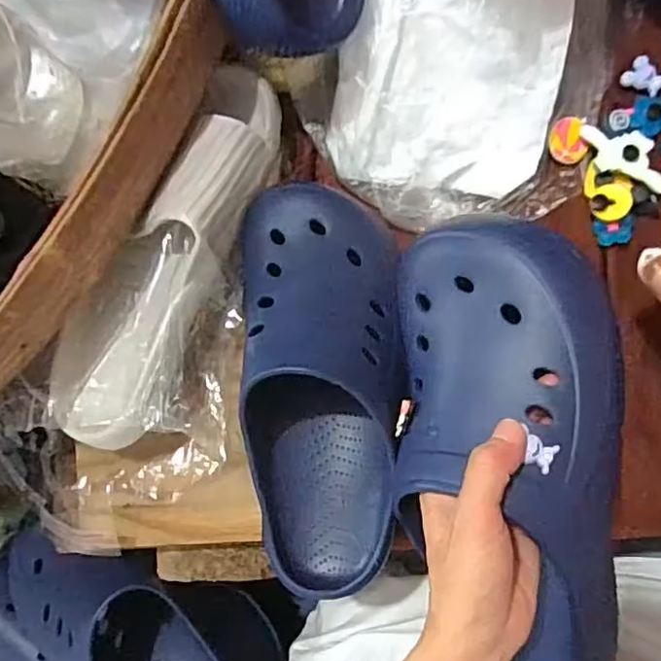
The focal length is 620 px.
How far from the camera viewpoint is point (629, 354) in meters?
0.388

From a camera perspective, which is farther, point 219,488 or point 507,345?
point 219,488

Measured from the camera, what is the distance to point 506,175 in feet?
1.397

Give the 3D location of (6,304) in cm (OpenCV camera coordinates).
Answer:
(-17.9, -1.0, 35.6)

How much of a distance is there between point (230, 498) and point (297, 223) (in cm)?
20.1

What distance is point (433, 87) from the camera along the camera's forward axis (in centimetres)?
42.2

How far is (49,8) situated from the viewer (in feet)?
1.610

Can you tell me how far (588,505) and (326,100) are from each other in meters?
0.303

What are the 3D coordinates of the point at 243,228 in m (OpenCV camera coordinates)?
(-0.055, -0.060, 0.415)

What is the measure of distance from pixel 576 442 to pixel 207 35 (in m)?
0.305

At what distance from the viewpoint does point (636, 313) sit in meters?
0.398

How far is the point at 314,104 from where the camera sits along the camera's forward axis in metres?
0.437

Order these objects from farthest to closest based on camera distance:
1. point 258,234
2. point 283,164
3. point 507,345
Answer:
point 283,164
point 258,234
point 507,345

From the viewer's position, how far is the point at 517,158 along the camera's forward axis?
0.423 metres

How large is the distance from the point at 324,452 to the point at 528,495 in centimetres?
15.0

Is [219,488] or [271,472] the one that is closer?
[271,472]

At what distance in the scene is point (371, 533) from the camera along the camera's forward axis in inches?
14.73

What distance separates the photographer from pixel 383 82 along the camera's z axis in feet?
1.392

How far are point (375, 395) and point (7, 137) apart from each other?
0.922 ft

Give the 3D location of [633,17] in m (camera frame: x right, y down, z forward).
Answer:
(0.196, -0.195, 0.432)

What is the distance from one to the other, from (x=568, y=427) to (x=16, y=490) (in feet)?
1.357

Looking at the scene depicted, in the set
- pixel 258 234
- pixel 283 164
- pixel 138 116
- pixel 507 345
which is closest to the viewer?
pixel 507 345
